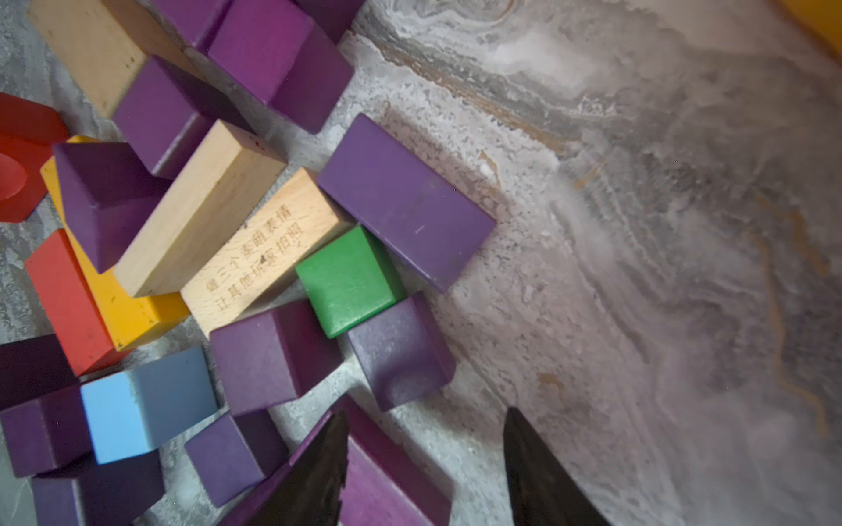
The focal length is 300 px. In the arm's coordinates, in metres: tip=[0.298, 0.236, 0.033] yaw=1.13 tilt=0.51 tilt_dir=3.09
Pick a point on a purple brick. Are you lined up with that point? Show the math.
Purple brick: pixel (387, 482)
Spot straight below the gripper: (434, 395)
Gap right in the image ≈ -0.014 m
Gap up in the image ≈ -0.026 m
Image right, in the arm's axes = (cos(yaw), sin(yaw)) = (cos(1.13), sin(1.13)) = (0.427, 0.904)
Image up, in the arm's axes = (-sin(yaw), cos(yaw)) = (-0.904, 0.427)
Move = gap right × image right + gap up × image up = -0.014 × (0.427, 0.904) + (-0.026) × (-0.904, 0.427) = (0.018, -0.024) m
New position = tip + move = (0.298, 0.236) + (0.018, -0.024) = (0.316, 0.212) m
Length of the move = √(0.018² + (-0.024)²) = 0.030 m
Lined up (within 0.02 m)? 0.030 ≥ 0.02, so no
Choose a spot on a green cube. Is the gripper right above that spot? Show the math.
Green cube: pixel (349, 279)
Spot straight below the gripper: (434, 395)
Gap right in the image ≈ -0.029 m
Gap up in the image ≈ 0.043 m
Image right, in the arm's axes = (cos(yaw), sin(yaw)) = (cos(1.13), sin(1.13)) = (0.427, 0.904)
Image up, in the arm's axes = (-sin(yaw), cos(yaw)) = (-0.904, 0.427)
Move = gap right × image right + gap up × image up = -0.029 × (0.427, 0.904) + 0.043 × (-0.904, 0.427) = (-0.051, -0.008) m
New position = tip + move = (0.298, 0.236) + (-0.051, -0.008) = (0.247, 0.228) m
Length of the move = √((-0.051)² + (-0.008)²) = 0.052 m
Lined up (within 0.02 m)? 0.052 ≥ 0.02, so no
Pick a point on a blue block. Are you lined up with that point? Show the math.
Blue block: pixel (146, 400)
Spot straight below the gripper: (434, 395)
Gap right in the image ≈ -0.108 m
Gap up in the image ≈ -0.002 m
Image right, in the arm's axes = (cos(yaw), sin(yaw)) = (cos(1.13), sin(1.13)) = (0.427, 0.904)
Image up, in the arm's axes = (-sin(yaw), cos(yaw)) = (-0.904, 0.427)
Move = gap right × image right + gap up × image up = -0.108 × (0.427, 0.904) + (-0.002) × (-0.904, 0.427) = (-0.044, -0.098) m
New position = tip + move = (0.298, 0.236) + (-0.044, -0.098) = (0.254, 0.138) m
Length of the move = √((-0.044)² + (-0.098)²) = 0.107 m
Lined up (within 0.02 m)? 0.107 ≥ 0.02, so no
